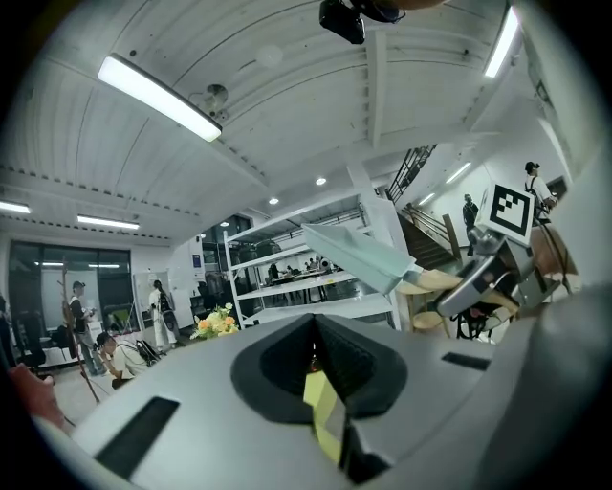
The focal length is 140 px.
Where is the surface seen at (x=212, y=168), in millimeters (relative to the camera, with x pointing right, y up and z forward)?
(-1427, 1132, 1780)

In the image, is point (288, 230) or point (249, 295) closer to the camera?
point (249, 295)

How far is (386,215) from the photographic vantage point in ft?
10.956

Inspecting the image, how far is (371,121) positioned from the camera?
57.57 inches

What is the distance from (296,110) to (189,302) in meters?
4.932

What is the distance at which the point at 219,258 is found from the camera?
548.7cm

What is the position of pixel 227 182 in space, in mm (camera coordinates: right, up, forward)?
(-1400, 1075, 2183)

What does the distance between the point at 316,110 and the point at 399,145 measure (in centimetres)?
142.0

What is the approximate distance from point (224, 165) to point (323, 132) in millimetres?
1508

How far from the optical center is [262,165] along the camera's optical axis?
2068mm

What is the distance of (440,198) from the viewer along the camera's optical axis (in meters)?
4.342

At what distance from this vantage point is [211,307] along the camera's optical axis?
3.819 m

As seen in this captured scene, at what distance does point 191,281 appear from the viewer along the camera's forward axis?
3.835 metres

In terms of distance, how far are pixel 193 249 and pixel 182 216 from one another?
228.0 cm

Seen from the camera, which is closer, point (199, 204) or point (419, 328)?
point (419, 328)

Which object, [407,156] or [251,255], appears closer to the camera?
[251,255]

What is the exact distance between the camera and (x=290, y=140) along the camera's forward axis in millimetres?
1728

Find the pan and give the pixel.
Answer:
(358, 256)
